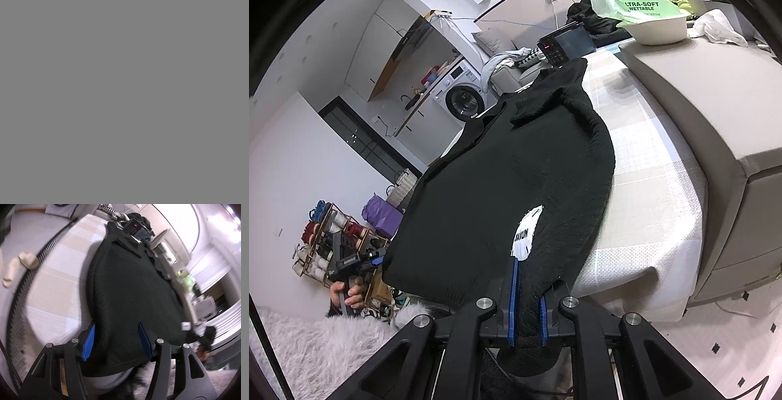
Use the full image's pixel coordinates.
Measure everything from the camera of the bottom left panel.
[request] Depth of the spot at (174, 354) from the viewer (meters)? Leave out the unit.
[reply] 0.063
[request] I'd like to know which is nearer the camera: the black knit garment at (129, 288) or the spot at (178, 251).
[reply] black knit garment at (129, 288)
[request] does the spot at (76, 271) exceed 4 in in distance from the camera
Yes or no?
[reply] yes
